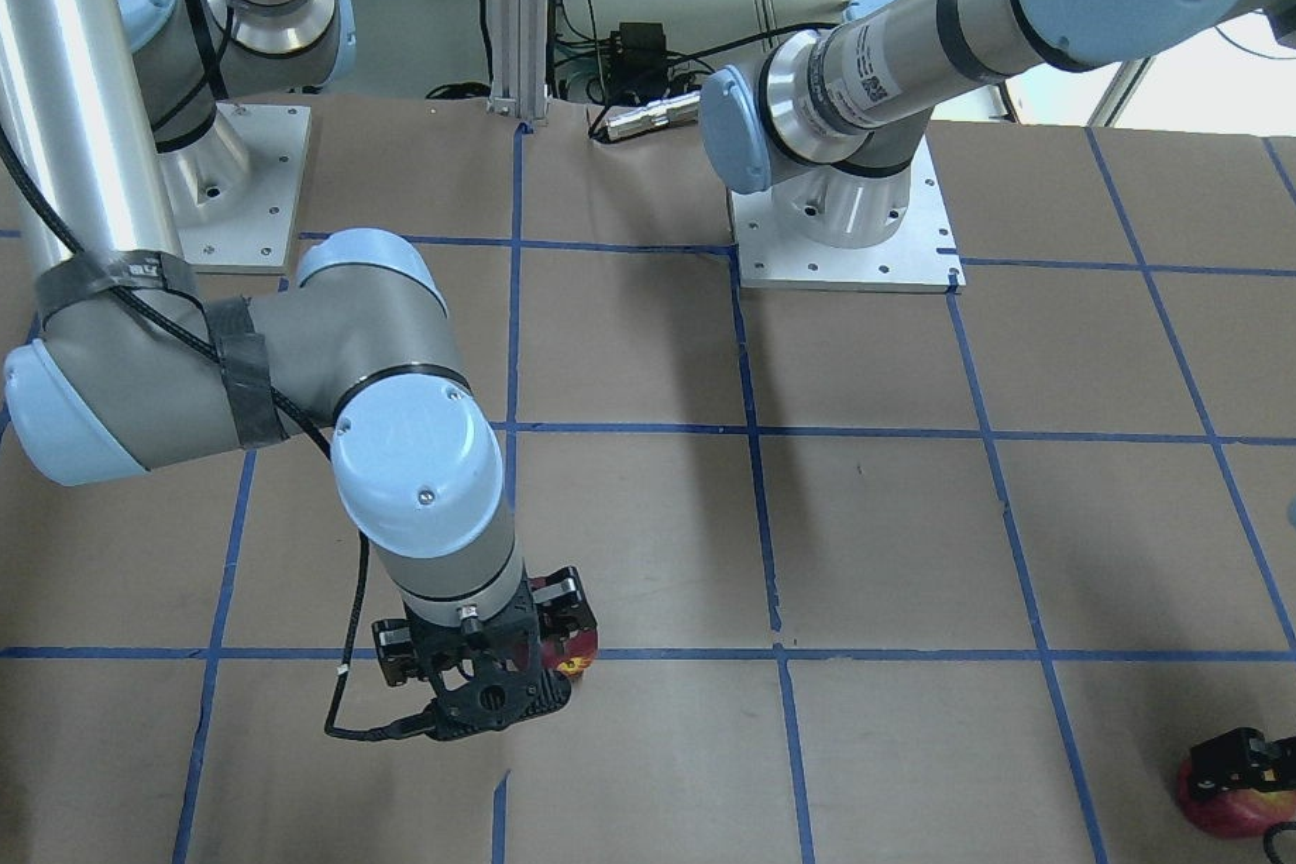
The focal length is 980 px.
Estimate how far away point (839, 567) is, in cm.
91.0
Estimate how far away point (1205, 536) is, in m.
0.947
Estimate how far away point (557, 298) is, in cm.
105.4
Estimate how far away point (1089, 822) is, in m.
0.802
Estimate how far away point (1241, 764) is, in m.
0.714
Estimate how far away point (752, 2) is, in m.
2.373
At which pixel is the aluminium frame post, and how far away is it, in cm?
(519, 20), 108.8 cm
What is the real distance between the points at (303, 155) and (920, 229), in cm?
71.2
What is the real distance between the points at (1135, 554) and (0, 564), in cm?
104.6
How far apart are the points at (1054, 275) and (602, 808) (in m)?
0.785
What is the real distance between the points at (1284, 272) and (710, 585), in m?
0.804
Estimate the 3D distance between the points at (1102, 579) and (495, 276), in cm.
67.6
